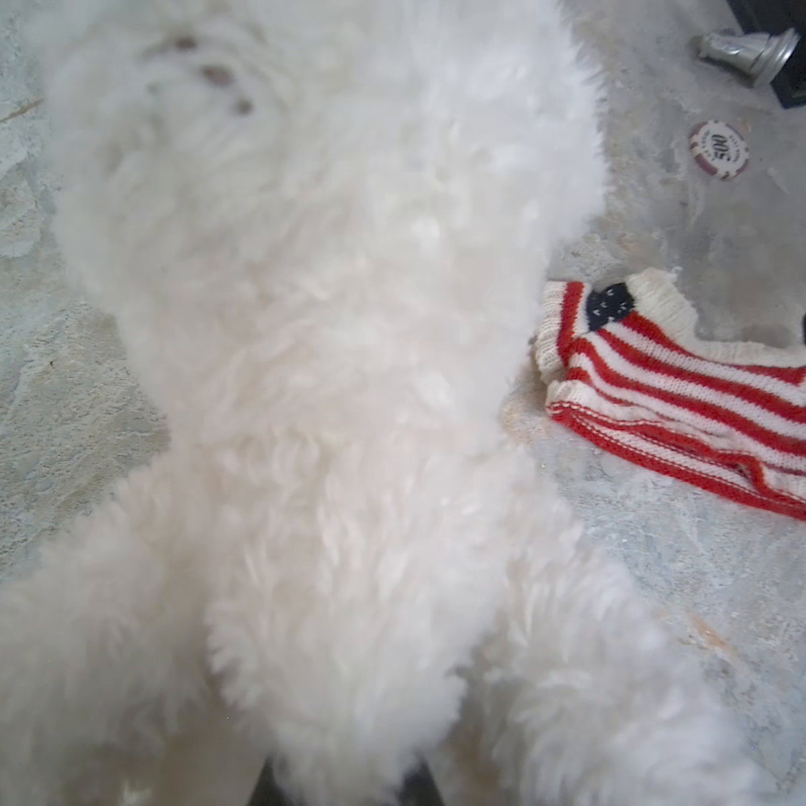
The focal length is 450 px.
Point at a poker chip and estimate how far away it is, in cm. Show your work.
Location: (717, 144)
Endpoints: (696, 126), (741, 171)
Size in the image = sqrt((741 - 696)^2 + (171 - 126)^2) = 64 px
Actual size ≈ 4.0 cm
Distance from the camera = focal length * actual size / size in the image = 450 * 4.0 / 64 = 28.1 cm
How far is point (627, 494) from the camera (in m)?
0.238
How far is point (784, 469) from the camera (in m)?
0.242
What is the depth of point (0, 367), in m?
0.211
